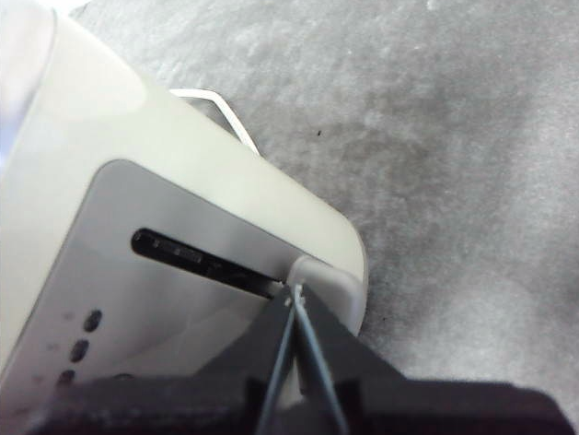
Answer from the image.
Checking: how far is the surface at (480, 306) from my camera right now?
Approximately 175 mm.

The surface at (281, 160) or the pale lever knob near (321, 278), farther from camera?
The surface at (281, 160) is deeper.

So how far away from us is the surface at (39, 158) in this picture?
93 mm from the camera.

Tell me if the surface at (510, 271) is beyond 130 mm from the camera.
Yes

By how much does the camera's distance to the surface at (208, 95) exceed its distance to the surface at (363, 363)?
I'd say 285 mm.

